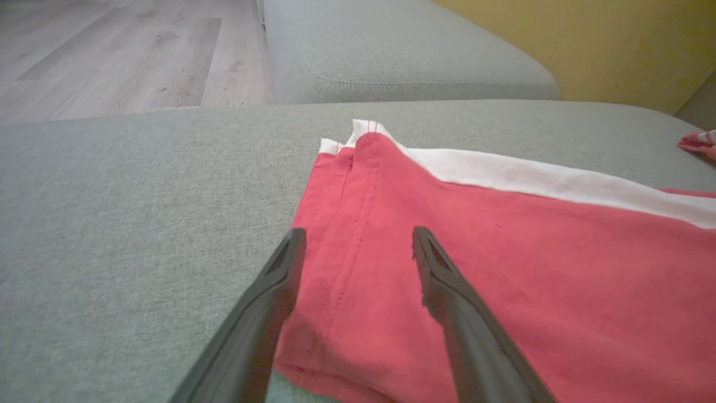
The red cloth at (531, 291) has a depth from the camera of 125 mm.
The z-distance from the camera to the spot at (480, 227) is 150 mm.
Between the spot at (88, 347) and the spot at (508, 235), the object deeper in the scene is the spot at (508, 235).
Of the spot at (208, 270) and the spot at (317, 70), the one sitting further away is the spot at (317, 70).
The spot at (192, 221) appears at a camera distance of 147 mm.
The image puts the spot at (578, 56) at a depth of 556 mm.
